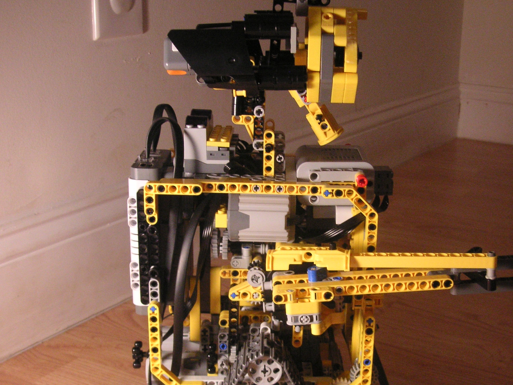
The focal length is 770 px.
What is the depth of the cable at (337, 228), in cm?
58.2
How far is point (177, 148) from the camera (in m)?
0.545
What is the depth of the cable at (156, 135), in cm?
58.6
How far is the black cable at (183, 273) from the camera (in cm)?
57.2
